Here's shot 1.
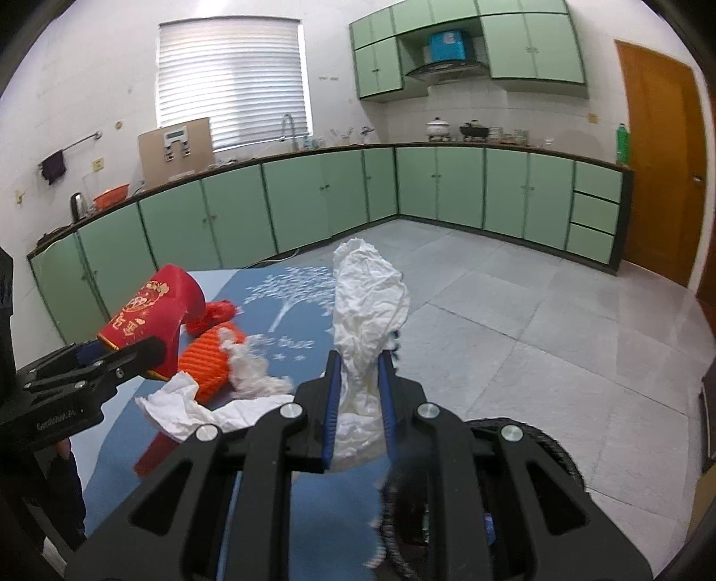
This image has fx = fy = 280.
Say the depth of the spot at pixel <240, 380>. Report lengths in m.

around 0.246 m

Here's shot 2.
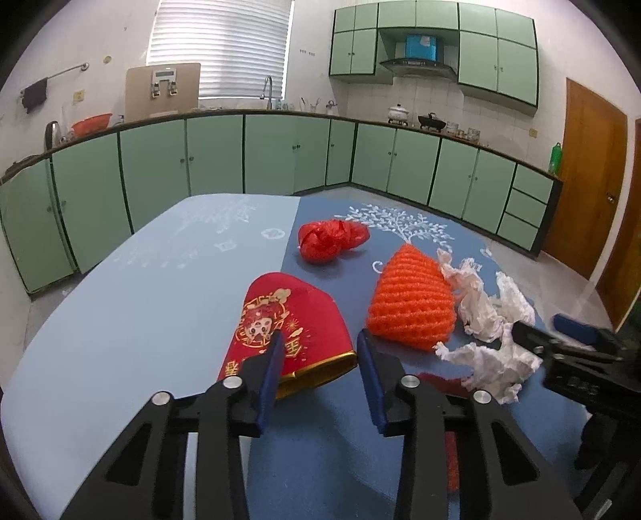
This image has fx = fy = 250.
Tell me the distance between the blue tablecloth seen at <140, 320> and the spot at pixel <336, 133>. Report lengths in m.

around 2.387 m

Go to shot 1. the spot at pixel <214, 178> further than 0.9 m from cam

yes

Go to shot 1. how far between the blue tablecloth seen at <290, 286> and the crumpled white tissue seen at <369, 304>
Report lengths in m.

around 0.385 m

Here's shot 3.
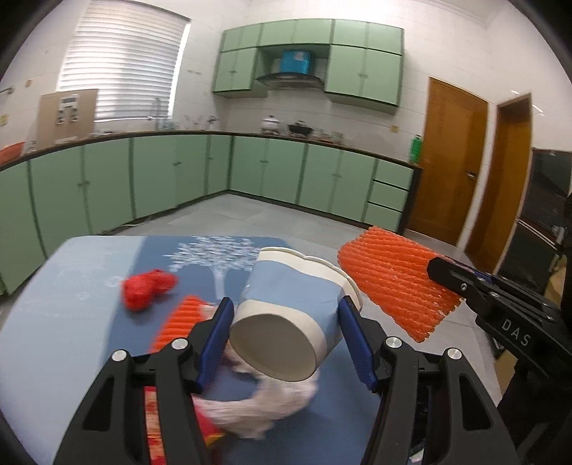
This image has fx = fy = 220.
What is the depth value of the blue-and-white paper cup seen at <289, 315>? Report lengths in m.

around 0.094 m

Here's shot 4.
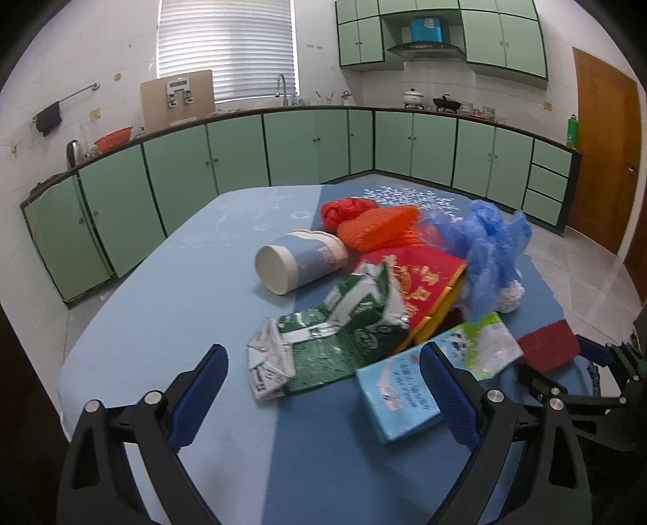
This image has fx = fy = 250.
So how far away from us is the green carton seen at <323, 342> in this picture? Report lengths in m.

around 0.184 m

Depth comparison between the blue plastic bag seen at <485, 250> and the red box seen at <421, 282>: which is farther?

the red box

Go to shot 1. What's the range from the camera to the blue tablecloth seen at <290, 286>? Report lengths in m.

around 0.479 m

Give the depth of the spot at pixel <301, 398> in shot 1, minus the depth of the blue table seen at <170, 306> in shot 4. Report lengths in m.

-0.151 m

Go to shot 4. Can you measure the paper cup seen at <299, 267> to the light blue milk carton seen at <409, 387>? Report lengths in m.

around 0.141 m

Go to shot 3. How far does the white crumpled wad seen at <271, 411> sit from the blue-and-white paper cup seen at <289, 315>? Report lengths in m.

around 0.124 m

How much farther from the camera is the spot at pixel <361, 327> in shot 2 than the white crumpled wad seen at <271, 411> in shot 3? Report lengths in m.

0.054 m

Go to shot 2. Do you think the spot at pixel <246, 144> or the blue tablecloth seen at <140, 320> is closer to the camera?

the blue tablecloth seen at <140, 320>

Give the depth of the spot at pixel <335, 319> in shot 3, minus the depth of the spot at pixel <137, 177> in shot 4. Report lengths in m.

-0.939 m

